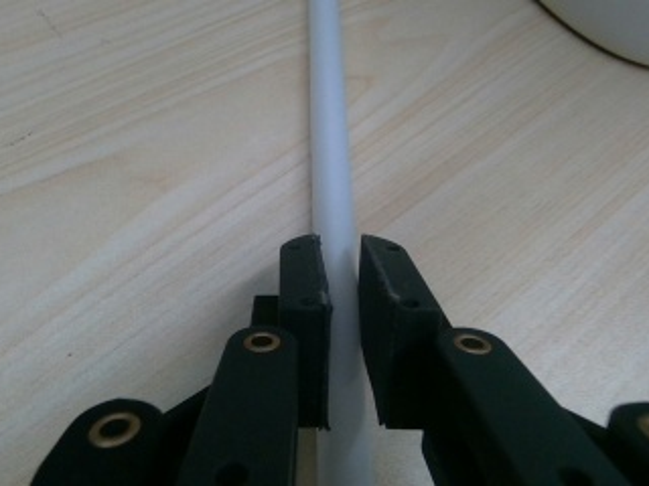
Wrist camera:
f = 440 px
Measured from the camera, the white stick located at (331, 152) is 13.3 centimeters away.
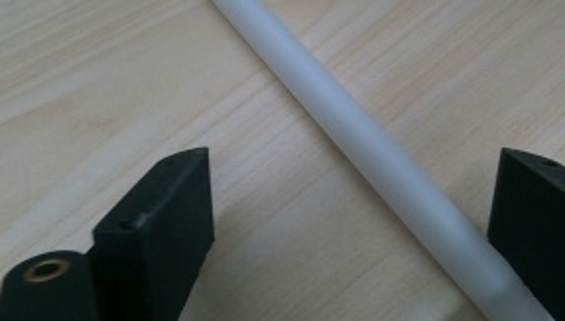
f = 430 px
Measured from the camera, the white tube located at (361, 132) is 11.5 centimeters away.
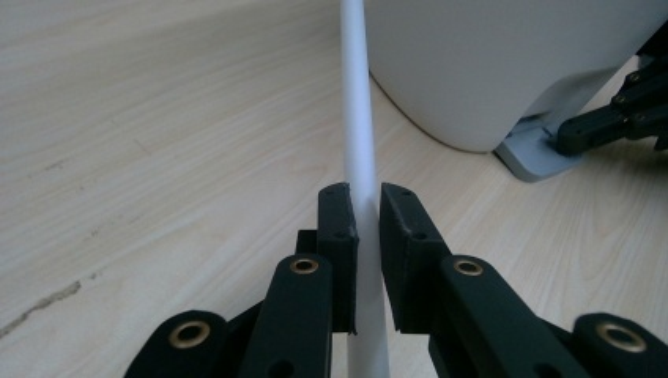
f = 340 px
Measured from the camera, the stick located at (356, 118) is 12.5 centimeters away.
